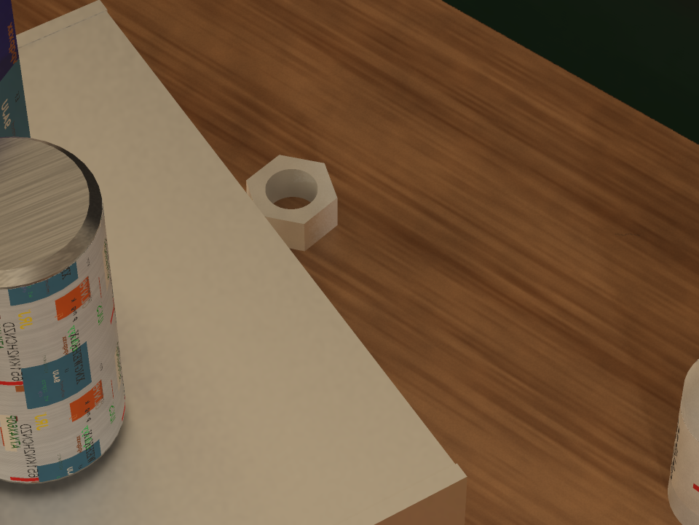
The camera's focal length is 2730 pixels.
Quick check: how far is the spot at pixel (689, 469) from the nut at (298, 184)? Report lengths in centimeters.
Answer:
The distance is about 25.4 centimetres.
what is distance of the nut at (298, 184) to the camera
Report lengths in centimeters.
Answer:
Approximately 130.2 centimetres.
i need the depth for the spot at pixel (7, 370)
Report lengths in centimeters.
Answer:
The spot at pixel (7, 370) sits about 93.1 centimetres away.
